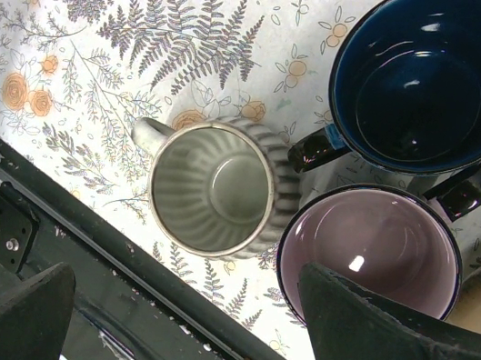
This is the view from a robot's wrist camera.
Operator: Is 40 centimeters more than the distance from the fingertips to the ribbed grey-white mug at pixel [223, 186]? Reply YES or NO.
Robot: YES
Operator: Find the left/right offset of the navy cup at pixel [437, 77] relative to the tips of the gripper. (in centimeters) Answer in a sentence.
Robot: Seen from the wrist camera, the navy cup at pixel [437, 77] is offset from the fingertips by 15.8 centimeters to the right.
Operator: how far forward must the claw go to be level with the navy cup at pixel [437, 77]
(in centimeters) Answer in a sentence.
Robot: In the pointing direction, the distance still to close between the jaws and the navy cup at pixel [437, 77] is 14.6 centimeters.
